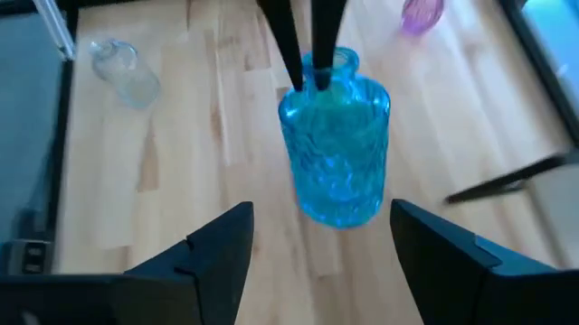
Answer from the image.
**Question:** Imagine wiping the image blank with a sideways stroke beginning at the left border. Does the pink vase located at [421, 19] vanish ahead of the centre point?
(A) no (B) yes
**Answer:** A

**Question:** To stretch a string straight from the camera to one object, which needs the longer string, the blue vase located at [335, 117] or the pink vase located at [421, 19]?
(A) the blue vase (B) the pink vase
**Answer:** B

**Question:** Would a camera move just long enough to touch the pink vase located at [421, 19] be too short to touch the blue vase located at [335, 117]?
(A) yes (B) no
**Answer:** B

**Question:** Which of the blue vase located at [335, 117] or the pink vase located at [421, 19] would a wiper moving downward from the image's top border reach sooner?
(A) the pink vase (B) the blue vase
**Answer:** A

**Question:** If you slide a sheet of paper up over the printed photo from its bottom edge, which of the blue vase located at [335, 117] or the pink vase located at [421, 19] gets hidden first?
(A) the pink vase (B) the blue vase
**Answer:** B

